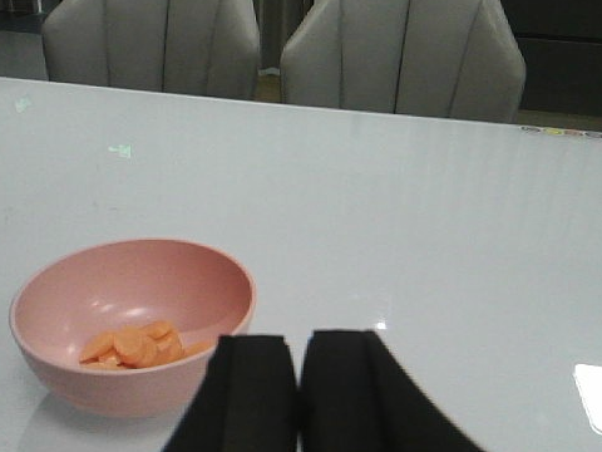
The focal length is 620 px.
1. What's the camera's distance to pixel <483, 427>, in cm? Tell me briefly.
I'd estimate 35.9 cm.
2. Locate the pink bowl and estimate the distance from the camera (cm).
<131, 318>, 40.8 cm
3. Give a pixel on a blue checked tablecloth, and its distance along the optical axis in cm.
I don't see the blue checked tablecloth anywhere in the frame.
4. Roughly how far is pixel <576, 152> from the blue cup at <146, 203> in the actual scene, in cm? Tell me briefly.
I can't tell, because I don't see any blue cup.
